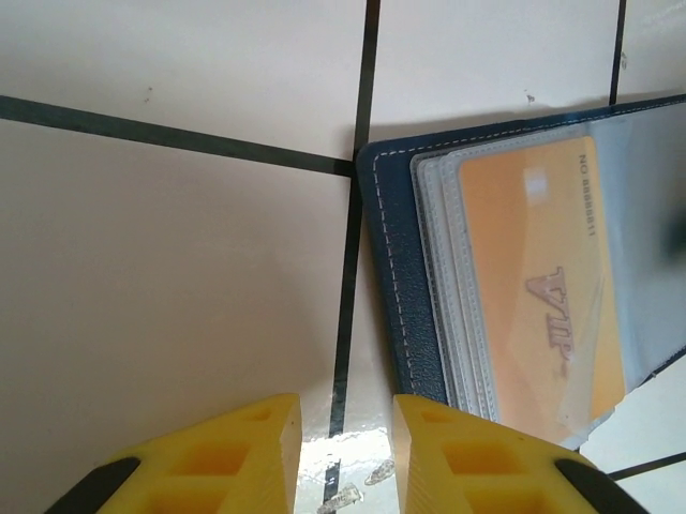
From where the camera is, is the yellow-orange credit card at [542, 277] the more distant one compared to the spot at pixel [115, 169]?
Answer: Yes.
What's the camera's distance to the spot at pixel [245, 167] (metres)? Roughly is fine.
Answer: It's about 0.09m away.
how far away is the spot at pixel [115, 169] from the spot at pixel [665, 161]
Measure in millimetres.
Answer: It comes to 184mm.
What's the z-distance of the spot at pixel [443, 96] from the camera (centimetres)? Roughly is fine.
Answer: Somewhere near 11cm.
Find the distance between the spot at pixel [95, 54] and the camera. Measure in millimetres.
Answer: Its depth is about 78mm.
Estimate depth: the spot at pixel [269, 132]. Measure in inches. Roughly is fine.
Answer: I'd say 4in.
